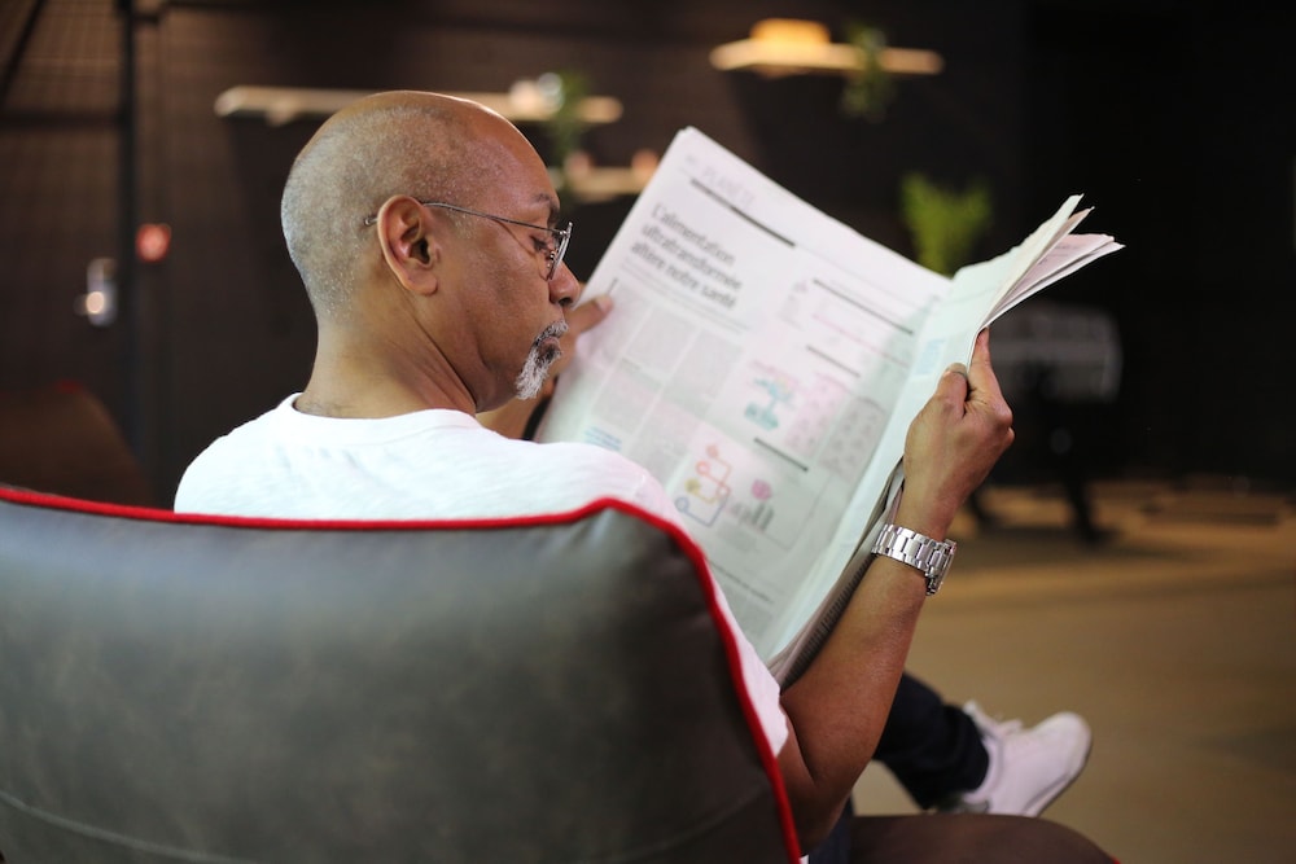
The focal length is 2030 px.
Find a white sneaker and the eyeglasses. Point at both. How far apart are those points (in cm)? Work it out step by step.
White sneaker: at (1024, 763), depth ≈ 222.5 cm
Eyeglasses: at (548, 255), depth ≈ 162.2 cm
Gap across the image ≈ 70.4 cm
Depth gap = 222.5 - 162.2 = 60.3 cm
Straight-line distance = sqrt(gap across the image^2 + depth gap^2) = sqrt(70.4^2 + 60.3^2) = 92.7 cm
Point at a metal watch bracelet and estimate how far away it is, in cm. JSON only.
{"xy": [916, 553], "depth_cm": 150.2}
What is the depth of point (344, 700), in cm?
124.6
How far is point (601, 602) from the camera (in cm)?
121.6
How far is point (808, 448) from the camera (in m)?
1.779
